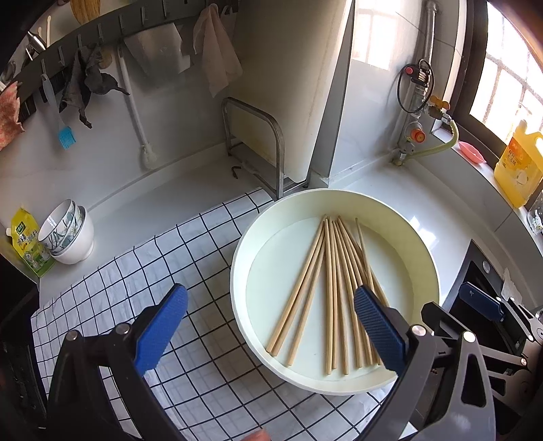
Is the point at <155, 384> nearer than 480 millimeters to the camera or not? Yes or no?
yes

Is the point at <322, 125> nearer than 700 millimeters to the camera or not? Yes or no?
yes

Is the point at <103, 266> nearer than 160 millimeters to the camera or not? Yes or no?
no

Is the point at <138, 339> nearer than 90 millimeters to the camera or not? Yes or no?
yes

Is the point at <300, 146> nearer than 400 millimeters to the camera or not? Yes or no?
yes

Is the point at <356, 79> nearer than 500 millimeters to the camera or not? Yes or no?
yes

